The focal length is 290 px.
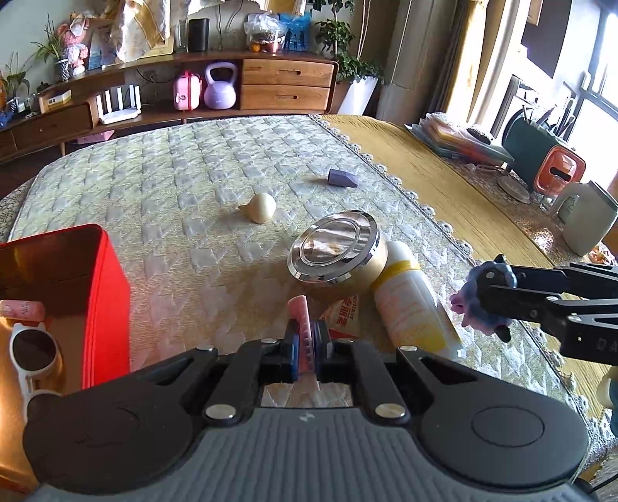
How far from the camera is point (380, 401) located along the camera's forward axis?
0.063m

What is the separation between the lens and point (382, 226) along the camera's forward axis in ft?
1.013

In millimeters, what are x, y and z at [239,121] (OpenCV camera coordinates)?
(-118, -240, 463)

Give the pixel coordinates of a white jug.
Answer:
(587, 222)

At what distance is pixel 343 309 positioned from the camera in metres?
0.207

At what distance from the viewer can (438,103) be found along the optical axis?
4.614 ft

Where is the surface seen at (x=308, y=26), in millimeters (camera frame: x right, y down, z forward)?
(18, -1412, 1350)

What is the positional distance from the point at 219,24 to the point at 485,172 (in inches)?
65.02

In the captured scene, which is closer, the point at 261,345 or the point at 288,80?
the point at 261,345

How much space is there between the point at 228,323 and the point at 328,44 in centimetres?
178.1

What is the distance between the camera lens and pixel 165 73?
52.45 inches

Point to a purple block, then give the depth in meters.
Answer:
(342,177), 0.344 meters

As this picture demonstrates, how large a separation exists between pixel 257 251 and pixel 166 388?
0.649 feet

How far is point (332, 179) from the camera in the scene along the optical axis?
34.6 centimetres

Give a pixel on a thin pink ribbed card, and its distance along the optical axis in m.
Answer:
(300, 312), 0.133 m

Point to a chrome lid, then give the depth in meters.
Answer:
(336, 245), 0.213 meters

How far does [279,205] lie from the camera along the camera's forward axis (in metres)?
0.308

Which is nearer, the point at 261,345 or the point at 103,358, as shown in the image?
the point at 261,345

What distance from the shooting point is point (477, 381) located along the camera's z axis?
6.2cm

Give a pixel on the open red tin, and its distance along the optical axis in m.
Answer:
(104, 293), 0.148 m

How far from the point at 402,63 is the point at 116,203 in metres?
1.756

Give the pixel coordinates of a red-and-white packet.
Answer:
(344,314)
